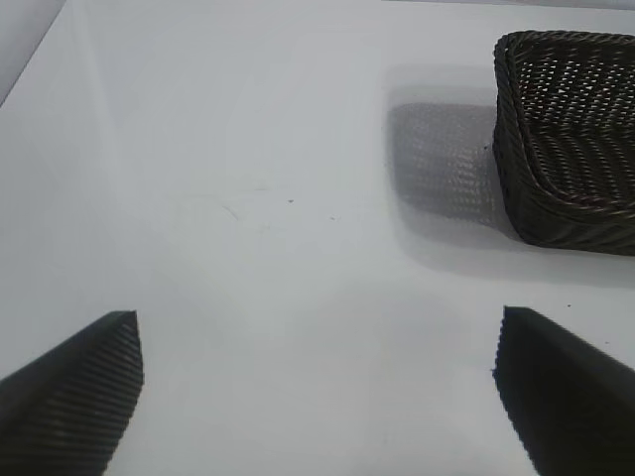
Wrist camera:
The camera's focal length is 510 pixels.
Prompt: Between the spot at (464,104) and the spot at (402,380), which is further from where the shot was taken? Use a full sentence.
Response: Between the spot at (402,380) and the spot at (464,104), the object deeper in the scene is the spot at (464,104).

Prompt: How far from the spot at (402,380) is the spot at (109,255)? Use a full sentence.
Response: Between the spot at (109,255) and the spot at (402,380), the distance is 0.251 meters.

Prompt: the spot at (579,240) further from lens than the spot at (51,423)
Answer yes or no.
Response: yes

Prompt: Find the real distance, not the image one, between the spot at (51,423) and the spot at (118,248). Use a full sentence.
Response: The direct distance between the spot at (51,423) and the spot at (118,248) works out to 0.359 meters.

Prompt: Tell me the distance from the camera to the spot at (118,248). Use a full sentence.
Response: The distance from the camera to the spot at (118,248) is 0.422 meters.

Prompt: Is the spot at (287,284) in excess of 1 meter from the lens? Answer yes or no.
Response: no

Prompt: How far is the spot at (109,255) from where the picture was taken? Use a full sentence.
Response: The camera is separated from the spot at (109,255) by 0.418 meters.

